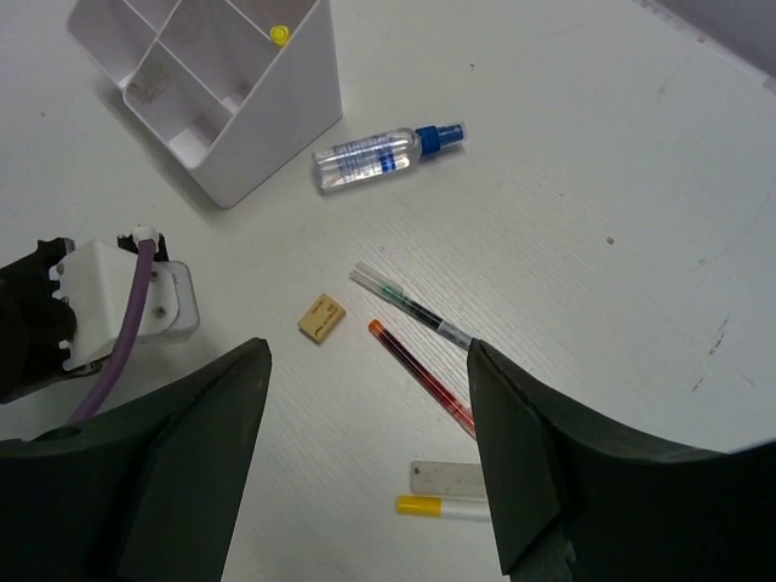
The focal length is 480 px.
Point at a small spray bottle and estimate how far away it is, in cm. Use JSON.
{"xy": [389, 152], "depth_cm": 39.8}
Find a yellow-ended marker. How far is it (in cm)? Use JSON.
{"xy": [408, 503], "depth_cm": 33.3}
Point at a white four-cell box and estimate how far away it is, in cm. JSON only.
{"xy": [281, 97], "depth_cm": 35.2}
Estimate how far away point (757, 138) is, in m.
0.412
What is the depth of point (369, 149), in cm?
39.4
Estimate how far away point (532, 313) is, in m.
0.374
